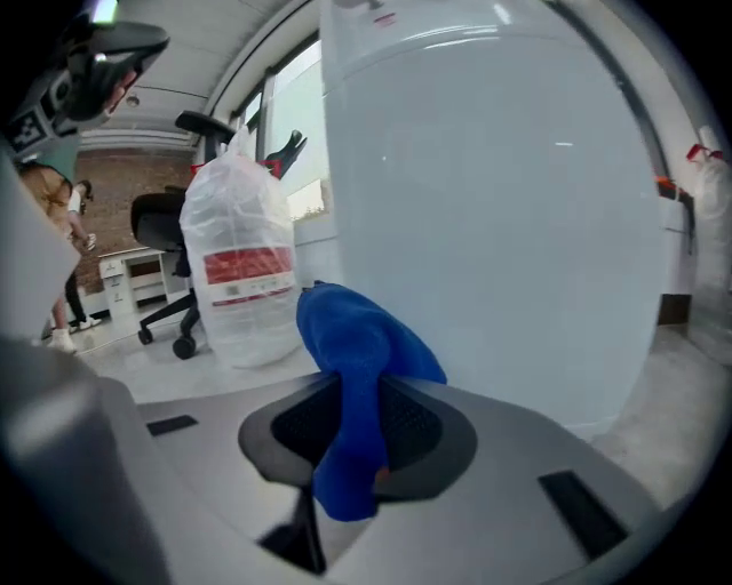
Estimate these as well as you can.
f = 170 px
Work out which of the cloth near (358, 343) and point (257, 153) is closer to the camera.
The cloth near (358, 343).

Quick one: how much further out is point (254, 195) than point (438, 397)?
22.0 centimetres.

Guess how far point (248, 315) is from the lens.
30.6 centimetres.

